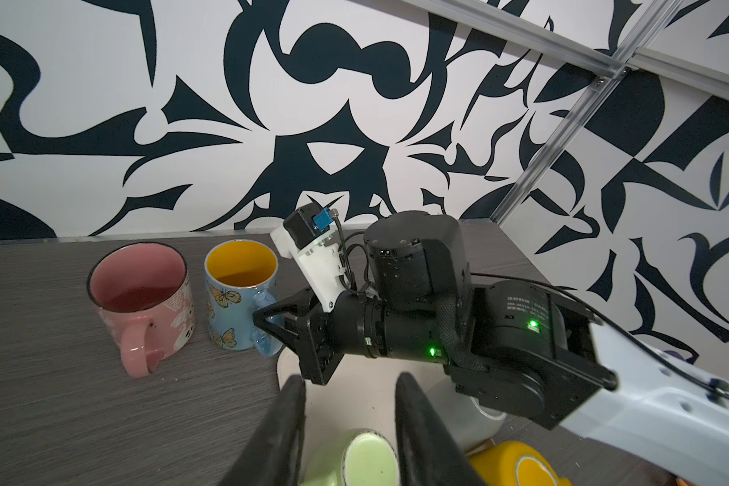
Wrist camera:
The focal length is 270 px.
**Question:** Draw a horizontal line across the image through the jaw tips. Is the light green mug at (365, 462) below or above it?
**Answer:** below

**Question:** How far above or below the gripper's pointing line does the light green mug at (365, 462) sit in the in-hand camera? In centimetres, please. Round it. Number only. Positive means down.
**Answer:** +20

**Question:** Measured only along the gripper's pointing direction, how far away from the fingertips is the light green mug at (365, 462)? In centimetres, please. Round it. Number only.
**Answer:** 7

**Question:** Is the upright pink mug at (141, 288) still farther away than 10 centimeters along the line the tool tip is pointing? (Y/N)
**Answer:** Y

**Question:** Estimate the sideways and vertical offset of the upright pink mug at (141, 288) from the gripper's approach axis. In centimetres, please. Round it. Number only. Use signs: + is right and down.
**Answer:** -25, +12

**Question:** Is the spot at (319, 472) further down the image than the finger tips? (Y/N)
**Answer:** Y

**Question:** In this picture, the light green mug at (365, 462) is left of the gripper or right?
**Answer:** right

